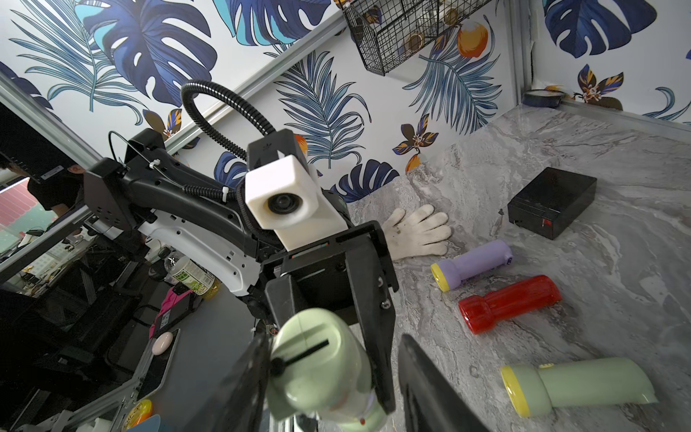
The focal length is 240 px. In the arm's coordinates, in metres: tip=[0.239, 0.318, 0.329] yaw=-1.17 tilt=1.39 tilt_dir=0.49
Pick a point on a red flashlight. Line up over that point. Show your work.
Red flashlight: at (533, 293)
Going straight down, the gripper lands at: (336, 349)
Gap right in the image ~ 0.157 m
Gap up in the image ~ 0.154 m
Image right, in the arm's axes = (cos(yaw), sin(yaw)) = (cos(-1.17), sin(-1.17)) = (0.390, -0.921)
Image up, in the arm's axes = (-sin(yaw), cos(yaw)) = (0.921, 0.390)
Move = gap right * image right + gap up * image up = 0.157 * (0.390, -0.921) + 0.154 * (0.921, 0.390) = (0.203, -0.085) m
Target = tip + move = (0.239, 0.318) + (0.203, -0.085) = (0.442, 0.233) m
Length of the move = sqrt(0.203**2 + (-0.085)**2) = 0.220 m
Already lined up (within 0.02 m)? 0.220 >= 0.02, so no
